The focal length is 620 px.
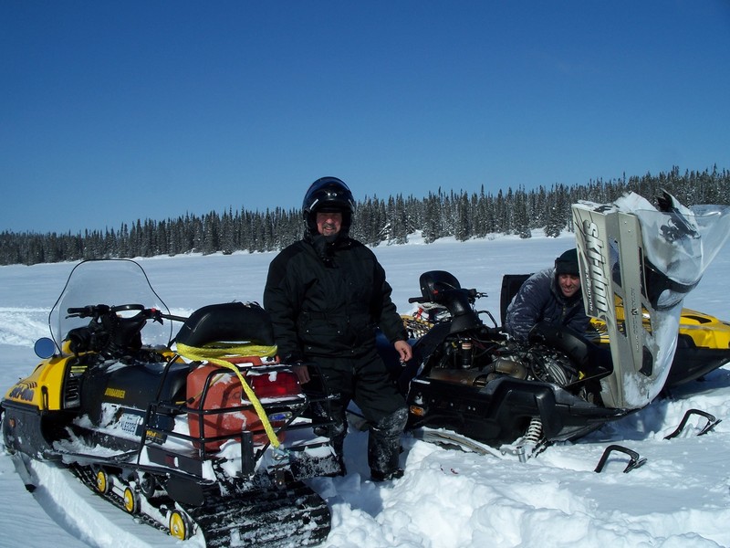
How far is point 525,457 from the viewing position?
4062mm

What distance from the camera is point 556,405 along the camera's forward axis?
158 inches

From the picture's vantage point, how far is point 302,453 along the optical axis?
3.07 m

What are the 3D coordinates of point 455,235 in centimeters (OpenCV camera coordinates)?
(1085, -464, 7400)

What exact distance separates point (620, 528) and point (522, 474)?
0.93 m

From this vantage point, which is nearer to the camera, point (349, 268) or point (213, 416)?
point (213, 416)

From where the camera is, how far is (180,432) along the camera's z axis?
3.22 meters

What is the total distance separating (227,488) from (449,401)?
216cm

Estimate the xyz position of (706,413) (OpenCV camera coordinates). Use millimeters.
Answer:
(2454, 999, 4445)

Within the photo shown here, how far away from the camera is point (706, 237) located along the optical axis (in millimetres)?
3809

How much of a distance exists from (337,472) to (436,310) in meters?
3.51

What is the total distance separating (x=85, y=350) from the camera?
4484 millimetres

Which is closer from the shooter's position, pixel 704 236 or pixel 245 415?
pixel 245 415

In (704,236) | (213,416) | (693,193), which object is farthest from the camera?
(693,193)

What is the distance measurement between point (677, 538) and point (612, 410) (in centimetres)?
136

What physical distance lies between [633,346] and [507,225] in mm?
77254

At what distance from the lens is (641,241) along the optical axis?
371cm

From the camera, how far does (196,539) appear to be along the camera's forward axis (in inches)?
121

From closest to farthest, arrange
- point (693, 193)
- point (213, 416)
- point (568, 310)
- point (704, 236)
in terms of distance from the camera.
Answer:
point (213, 416)
point (704, 236)
point (568, 310)
point (693, 193)

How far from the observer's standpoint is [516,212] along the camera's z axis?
257ft

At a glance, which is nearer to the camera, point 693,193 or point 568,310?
point 568,310

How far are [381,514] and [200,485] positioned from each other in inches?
43.2

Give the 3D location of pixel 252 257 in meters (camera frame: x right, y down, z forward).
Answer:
(-9.63, -1.44, 52.91)
